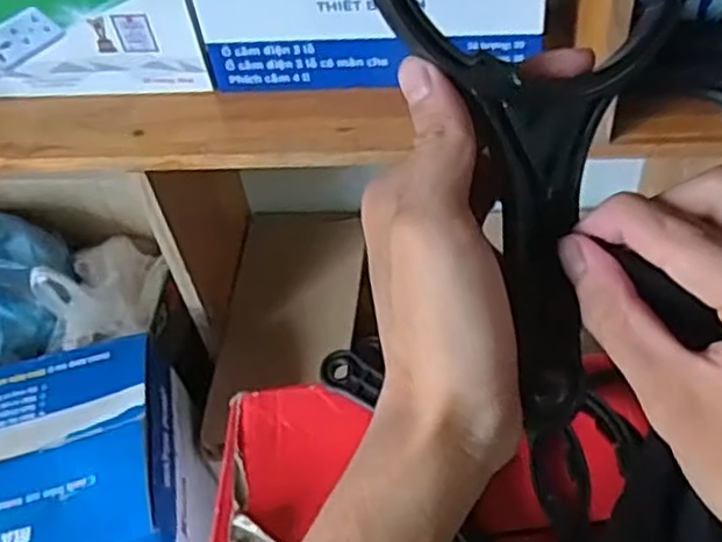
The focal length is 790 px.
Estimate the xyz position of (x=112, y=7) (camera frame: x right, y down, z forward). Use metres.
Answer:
(-0.199, -0.213, 0.649)

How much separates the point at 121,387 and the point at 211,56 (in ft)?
0.997

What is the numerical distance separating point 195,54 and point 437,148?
480mm

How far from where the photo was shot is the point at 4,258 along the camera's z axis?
0.942 metres

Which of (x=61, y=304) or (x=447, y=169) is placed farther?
(x=61, y=304)

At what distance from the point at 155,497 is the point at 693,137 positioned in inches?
20.93

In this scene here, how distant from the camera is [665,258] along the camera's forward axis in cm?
23.5

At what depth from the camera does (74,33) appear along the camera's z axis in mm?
671

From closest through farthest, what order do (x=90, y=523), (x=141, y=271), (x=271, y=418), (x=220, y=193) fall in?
(x=271, y=418) < (x=90, y=523) < (x=220, y=193) < (x=141, y=271)

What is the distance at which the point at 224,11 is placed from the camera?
0.646 meters

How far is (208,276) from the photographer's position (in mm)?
872

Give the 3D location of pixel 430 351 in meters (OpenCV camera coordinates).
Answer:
(0.022, 0.025, 0.243)

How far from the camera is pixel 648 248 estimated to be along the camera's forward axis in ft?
0.788

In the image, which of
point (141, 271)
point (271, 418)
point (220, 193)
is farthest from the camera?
point (141, 271)

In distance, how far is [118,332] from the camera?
91.2 centimetres

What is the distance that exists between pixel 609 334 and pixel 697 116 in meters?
0.445

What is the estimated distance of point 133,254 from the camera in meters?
0.972

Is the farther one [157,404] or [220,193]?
[220,193]

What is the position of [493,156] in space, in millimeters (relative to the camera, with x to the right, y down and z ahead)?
(45, -39, 265)

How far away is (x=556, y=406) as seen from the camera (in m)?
0.285

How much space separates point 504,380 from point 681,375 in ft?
0.179

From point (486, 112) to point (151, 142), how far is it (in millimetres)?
475

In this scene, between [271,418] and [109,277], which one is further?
[109,277]
